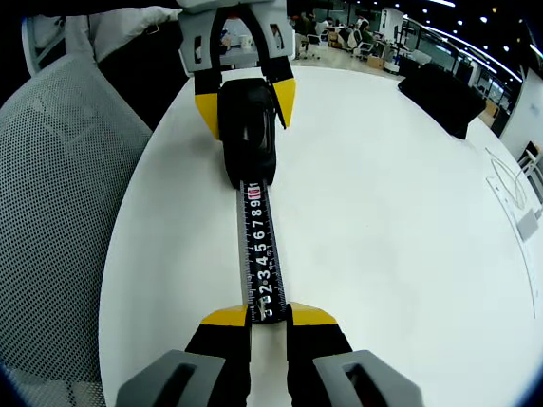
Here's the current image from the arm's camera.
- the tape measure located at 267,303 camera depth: 4.7 in
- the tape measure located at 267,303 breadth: 0.9 in
